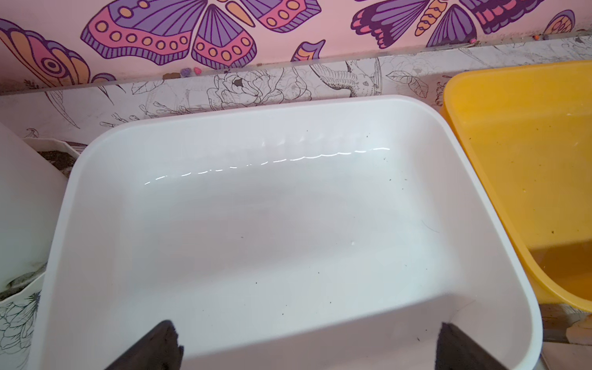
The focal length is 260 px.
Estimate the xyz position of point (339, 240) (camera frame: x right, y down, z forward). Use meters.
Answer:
(0.046, 0.055, 0.275)

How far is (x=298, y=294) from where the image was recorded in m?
0.252

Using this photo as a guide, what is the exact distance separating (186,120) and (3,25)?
0.256m

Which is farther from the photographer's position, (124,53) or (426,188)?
(124,53)

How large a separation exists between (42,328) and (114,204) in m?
0.109

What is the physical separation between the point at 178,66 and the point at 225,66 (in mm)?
64

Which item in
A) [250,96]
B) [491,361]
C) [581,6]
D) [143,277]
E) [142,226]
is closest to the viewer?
[491,361]

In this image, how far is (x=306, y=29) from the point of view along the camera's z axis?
0.380 metres

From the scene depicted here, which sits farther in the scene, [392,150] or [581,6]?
[581,6]

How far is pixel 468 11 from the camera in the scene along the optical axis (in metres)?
0.406

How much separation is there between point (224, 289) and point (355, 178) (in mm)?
177

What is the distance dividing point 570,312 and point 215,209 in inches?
14.56

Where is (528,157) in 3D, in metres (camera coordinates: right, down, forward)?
(0.297, -0.033, 0.323)

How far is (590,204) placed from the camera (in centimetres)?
30.0

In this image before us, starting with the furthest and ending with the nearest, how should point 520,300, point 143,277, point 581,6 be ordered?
point 581,6, point 143,277, point 520,300

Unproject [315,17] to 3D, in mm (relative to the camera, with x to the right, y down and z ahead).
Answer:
(27, -219, 368)

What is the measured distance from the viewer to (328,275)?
25.9 cm

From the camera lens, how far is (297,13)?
36.0cm

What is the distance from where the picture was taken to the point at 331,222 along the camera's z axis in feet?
0.926

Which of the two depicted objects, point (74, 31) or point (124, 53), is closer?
point (74, 31)

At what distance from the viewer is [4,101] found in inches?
13.37

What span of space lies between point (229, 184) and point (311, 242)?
0.108 m

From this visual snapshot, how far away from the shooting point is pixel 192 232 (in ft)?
0.897
